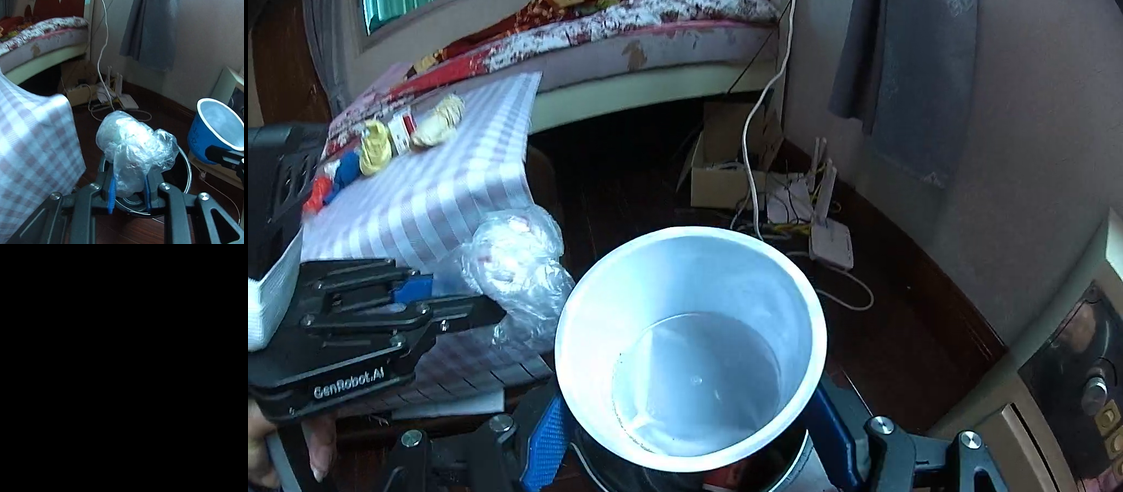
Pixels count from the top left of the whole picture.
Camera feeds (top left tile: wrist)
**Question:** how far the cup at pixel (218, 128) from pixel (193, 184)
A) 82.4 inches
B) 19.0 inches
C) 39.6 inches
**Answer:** B

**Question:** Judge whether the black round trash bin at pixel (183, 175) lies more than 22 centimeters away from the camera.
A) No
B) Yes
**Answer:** B

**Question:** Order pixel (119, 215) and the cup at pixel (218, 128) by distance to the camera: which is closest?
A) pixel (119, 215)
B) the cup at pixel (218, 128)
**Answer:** B

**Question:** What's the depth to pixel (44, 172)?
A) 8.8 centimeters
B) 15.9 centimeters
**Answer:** B

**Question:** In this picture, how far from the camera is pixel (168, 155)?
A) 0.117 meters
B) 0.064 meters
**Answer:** A

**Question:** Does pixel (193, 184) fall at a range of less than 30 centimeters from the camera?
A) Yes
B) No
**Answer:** B

